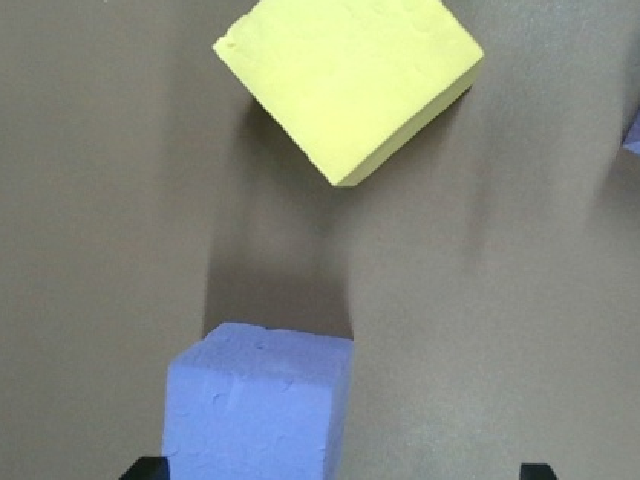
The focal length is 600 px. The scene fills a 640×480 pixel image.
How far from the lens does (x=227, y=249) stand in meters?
0.262

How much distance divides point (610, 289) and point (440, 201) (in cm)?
8.0

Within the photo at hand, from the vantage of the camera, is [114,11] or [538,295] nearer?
[538,295]

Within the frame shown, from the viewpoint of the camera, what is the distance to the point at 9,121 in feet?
0.899

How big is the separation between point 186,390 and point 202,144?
106 mm

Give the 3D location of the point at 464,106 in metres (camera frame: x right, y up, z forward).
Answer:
(0.059, 0.055, 0.240)

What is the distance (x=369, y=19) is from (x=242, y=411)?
13.6cm

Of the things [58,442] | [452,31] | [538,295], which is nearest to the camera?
[452,31]

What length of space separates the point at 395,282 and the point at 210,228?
0.083 meters

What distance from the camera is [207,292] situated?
0.265m

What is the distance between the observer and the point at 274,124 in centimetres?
25.4

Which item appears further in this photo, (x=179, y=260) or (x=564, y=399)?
(x=179, y=260)

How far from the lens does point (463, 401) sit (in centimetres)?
25.0

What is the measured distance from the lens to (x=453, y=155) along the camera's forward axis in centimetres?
24.2

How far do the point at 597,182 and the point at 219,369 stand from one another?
16.5 cm

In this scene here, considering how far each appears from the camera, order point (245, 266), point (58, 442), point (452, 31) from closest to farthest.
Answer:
point (452, 31) < point (245, 266) < point (58, 442)

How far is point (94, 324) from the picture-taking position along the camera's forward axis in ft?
0.905

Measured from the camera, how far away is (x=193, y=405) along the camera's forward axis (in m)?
0.208

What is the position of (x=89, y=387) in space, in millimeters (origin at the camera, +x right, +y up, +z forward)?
(-104, -68, 279)

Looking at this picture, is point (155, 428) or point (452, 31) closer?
point (452, 31)

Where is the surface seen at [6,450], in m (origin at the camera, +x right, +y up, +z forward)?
(-0.146, -0.099, 0.289)

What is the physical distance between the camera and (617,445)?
240 millimetres

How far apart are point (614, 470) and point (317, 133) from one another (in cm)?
19.2
